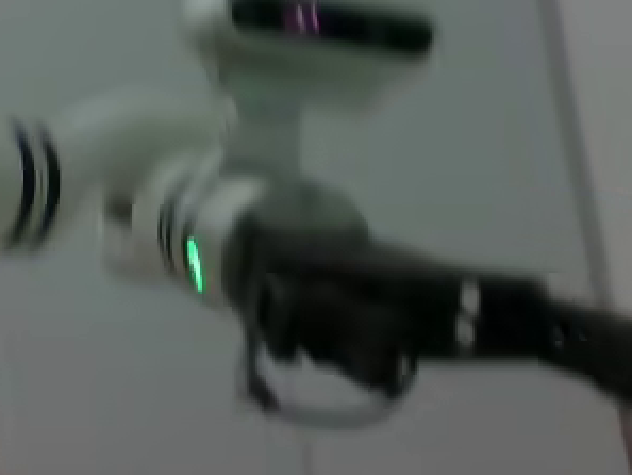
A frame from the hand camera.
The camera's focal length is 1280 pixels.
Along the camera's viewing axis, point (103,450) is 1.44 metres out.
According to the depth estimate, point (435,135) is 1.37 metres from the camera.
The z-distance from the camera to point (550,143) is 1.36 metres.
